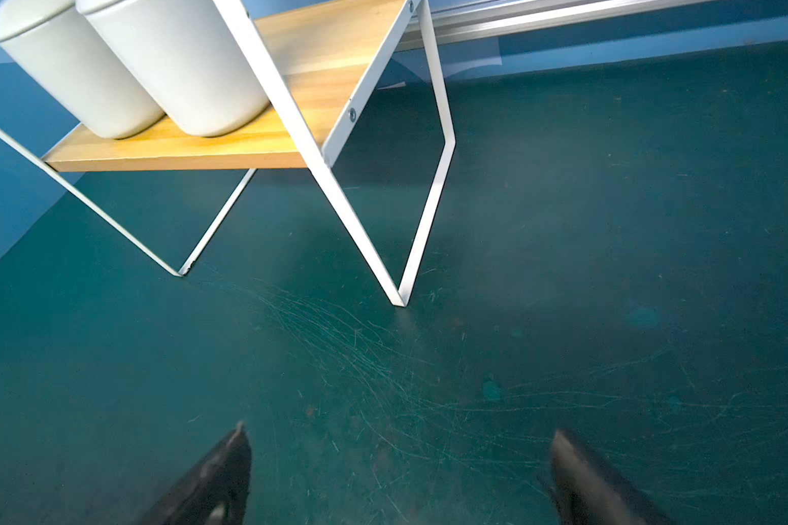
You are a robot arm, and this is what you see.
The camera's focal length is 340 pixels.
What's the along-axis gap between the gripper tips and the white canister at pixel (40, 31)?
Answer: Roughly 0.19 m ahead of the tips.
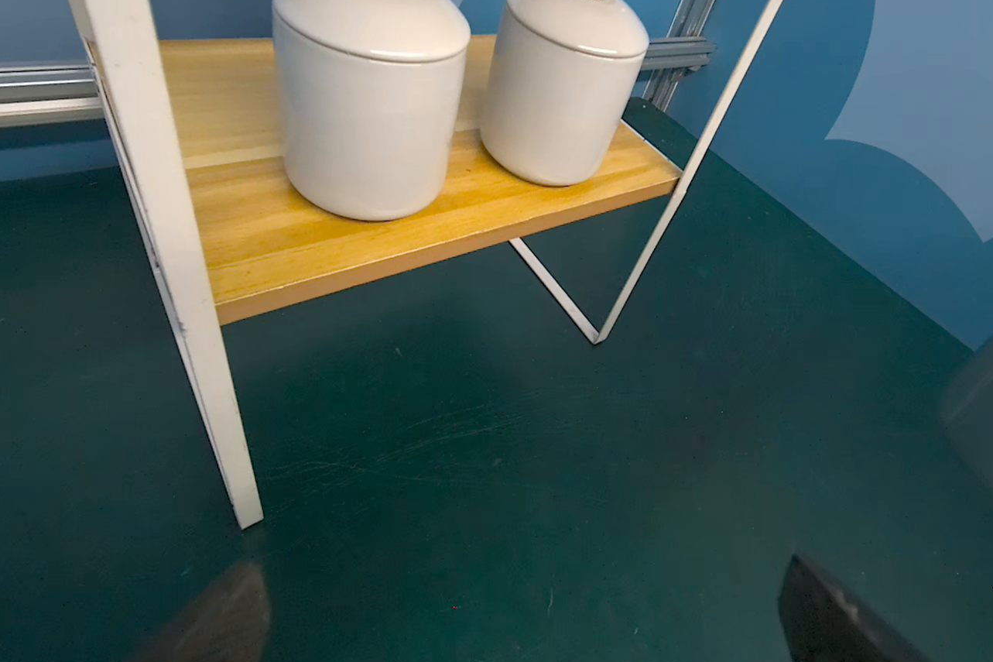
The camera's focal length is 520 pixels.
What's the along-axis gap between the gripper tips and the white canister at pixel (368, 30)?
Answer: Roughly 0.13 m ahead of the tips.
